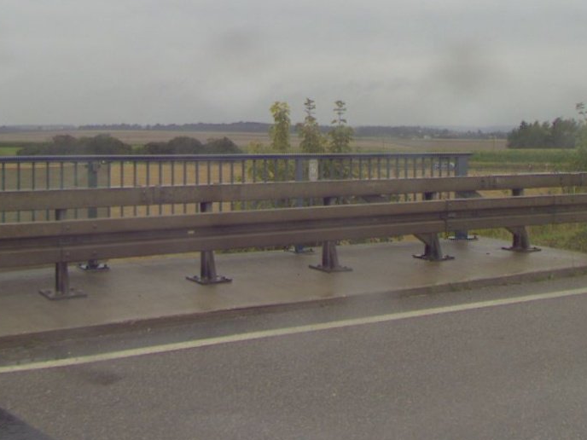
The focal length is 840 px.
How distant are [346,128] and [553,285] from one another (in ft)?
21.3

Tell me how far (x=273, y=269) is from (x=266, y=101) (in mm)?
7194

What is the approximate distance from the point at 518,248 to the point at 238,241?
11.9 feet

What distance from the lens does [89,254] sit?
6.47 meters

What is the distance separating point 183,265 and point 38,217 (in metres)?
1.34

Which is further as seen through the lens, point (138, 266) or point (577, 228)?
point (577, 228)

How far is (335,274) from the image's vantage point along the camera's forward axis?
25.5 ft

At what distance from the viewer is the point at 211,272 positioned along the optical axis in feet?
24.3

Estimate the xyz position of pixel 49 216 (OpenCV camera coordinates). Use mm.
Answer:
(-1874, -20, 6299)

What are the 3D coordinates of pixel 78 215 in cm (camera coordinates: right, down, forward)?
(-191, -4, 733)

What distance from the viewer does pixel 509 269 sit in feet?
27.5

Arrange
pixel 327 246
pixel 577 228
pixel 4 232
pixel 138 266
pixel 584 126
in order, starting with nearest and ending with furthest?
pixel 4 232
pixel 138 266
pixel 327 246
pixel 577 228
pixel 584 126

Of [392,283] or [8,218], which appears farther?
[392,283]

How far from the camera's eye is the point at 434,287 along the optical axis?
7727 mm

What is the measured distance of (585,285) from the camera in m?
8.01

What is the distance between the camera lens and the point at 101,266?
7.52 metres

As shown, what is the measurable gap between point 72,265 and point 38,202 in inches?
43.5

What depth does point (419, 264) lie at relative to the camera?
27.2 ft

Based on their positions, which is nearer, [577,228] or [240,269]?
[240,269]

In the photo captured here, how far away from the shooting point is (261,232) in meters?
7.34

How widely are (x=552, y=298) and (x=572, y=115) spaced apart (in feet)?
45.1

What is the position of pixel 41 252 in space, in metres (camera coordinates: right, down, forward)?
(-1.89, 0.24, 6.19)

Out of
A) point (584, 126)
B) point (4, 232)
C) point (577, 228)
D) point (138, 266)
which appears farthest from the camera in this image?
point (584, 126)
